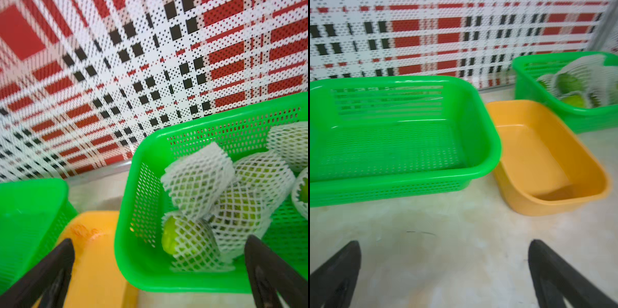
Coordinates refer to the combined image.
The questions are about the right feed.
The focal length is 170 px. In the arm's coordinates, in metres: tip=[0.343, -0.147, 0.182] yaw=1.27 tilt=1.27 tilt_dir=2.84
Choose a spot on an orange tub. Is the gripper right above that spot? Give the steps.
Orange tub: pixel (542, 205)
Where the gripper would land: (442, 302)
Offset right in the image ≈ 0.140 m
Offset up in the image ≈ 0.094 m
Image right, in the arm's axes = (cos(yaw), sin(yaw)) = (cos(1.27), sin(1.27)) = (0.296, 0.955)
Image up, in the arm's axes = (-sin(yaw), cos(yaw)) = (-0.955, 0.296)
Move = offset right × image right + offset up × image up = 0.140 × (0.296, 0.955) + 0.094 × (-0.955, 0.296) = (-0.048, 0.162) m
Target = tip + move = (0.343, -0.147) + (-0.048, 0.162) = (0.295, 0.015) m
Length of the move = √((-0.048)² + 0.162²) = 0.169 m
Lined up (within 0.02 m)? 0.169 ≥ 0.02, so no
